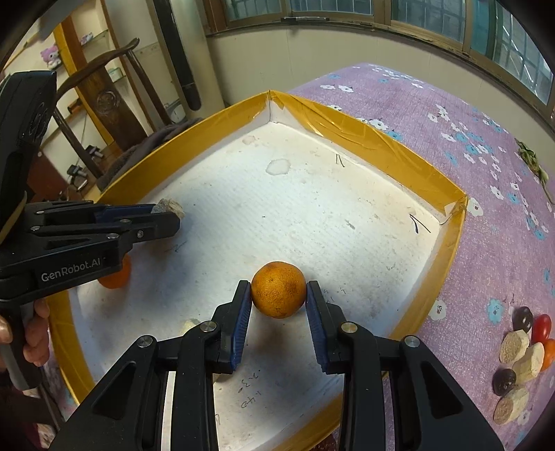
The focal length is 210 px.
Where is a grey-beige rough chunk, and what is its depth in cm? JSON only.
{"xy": [171, 206], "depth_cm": 15.5}
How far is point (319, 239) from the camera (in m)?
0.151
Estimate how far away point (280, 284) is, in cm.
10.6
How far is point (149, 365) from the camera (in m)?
0.052
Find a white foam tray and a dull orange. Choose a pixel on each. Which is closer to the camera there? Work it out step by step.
White foam tray: at (295, 207), depth ≈ 16.6 cm
Dull orange: at (278, 294), depth ≈ 10.4 cm
Compare the depths: 10.4 < 16.6
Closer: dull orange
